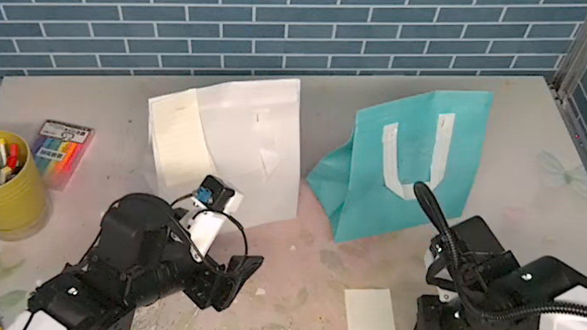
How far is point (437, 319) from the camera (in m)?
0.755
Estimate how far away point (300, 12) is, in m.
1.142
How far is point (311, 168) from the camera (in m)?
0.990
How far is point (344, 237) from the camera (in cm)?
96.6
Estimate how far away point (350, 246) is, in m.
0.998
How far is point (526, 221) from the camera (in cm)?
104.0
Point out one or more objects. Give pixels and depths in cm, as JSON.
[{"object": "colourful sticky notes pack", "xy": [59, 149], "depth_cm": 111.1}]
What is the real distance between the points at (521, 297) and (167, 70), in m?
0.860
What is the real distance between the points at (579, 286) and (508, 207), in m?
0.480
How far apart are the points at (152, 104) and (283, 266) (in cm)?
34.2
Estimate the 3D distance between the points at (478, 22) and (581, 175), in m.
0.336
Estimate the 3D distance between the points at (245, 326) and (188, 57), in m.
0.550
